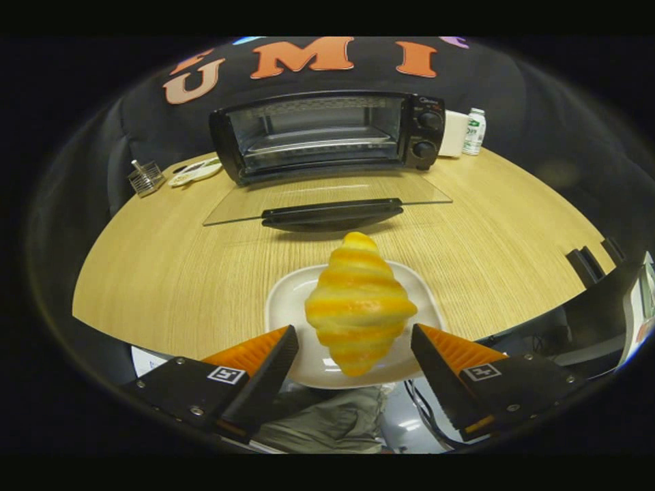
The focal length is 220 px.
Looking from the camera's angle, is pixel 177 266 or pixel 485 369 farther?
pixel 177 266

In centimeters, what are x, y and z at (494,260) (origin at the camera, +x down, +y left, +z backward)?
(2.0, -20.2, -21.6)

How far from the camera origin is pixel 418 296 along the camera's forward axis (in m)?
0.187

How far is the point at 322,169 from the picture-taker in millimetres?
357

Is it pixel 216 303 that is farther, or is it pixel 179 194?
pixel 179 194

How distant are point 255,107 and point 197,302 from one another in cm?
32.3

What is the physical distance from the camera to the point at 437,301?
0.193 m

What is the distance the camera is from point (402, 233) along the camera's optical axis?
263 mm

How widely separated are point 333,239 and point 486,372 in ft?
0.742

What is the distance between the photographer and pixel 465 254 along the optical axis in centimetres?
22.9

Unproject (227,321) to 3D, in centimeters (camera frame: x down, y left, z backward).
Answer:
(8.6, 10.3, -19.7)

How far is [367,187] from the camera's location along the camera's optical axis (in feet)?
1.127

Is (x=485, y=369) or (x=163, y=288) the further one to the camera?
(x=163, y=288)

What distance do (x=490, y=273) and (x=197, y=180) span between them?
2.042 ft

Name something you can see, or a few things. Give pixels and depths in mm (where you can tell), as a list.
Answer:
- white plate [283,293]: 201 mm
- small bottle [475,131]: 437 mm
- black toaster oven [327,133]
- yellow-and-orange striped croissant [358,304]
- small wire holder [146,177]
- wooden table [184,252]: 283 mm

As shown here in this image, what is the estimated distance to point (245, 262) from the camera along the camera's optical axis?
25.4 cm

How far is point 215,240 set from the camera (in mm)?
291

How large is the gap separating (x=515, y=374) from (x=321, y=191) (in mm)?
347
